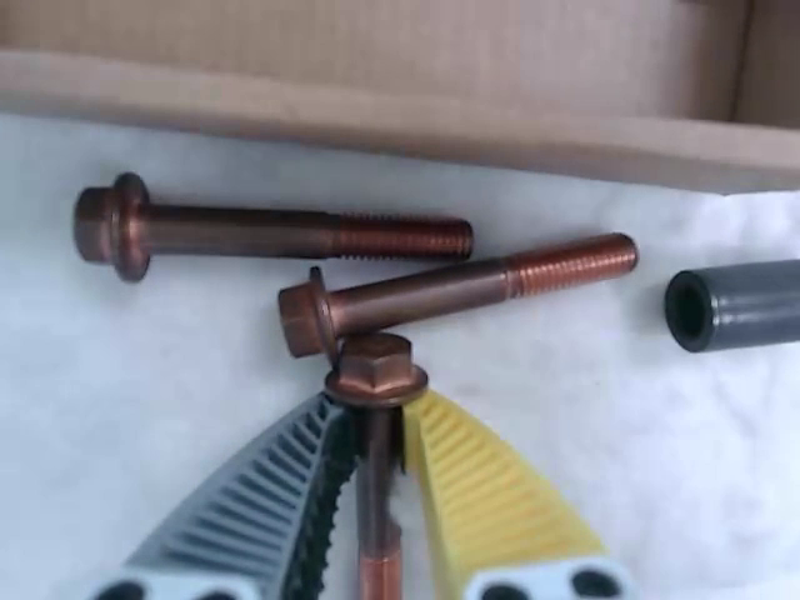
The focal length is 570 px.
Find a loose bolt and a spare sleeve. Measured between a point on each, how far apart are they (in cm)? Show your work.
Loose bolt: at (250, 233), depth ≈ 12.2 cm
Spare sleeve: at (743, 306), depth ≈ 12.3 cm
Difference across the image ≈ 10.8 cm
Depth difference = 12.3 - 12.2 = 0.1 cm
Distance = √(difference across the image² + depth difference²) = √(10.8² + 0.1²) = 10.8 cm
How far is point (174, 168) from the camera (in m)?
0.126
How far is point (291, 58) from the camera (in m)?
0.127
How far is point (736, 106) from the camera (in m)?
0.134
